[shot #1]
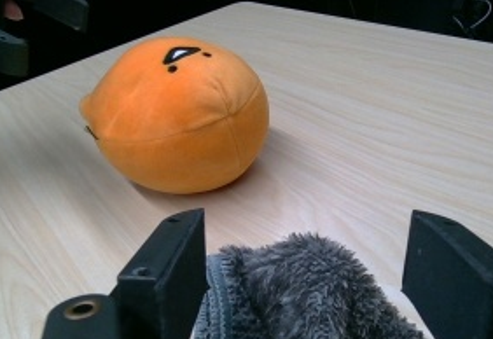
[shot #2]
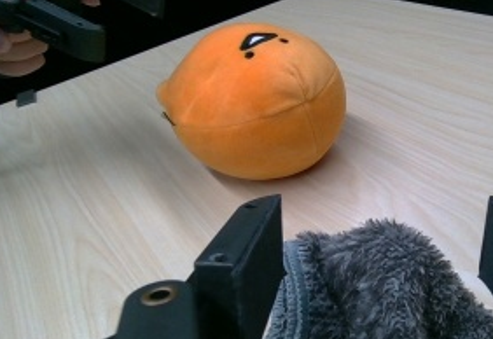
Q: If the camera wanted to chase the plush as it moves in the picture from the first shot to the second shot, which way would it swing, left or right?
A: right
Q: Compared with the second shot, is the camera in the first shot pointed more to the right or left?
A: right
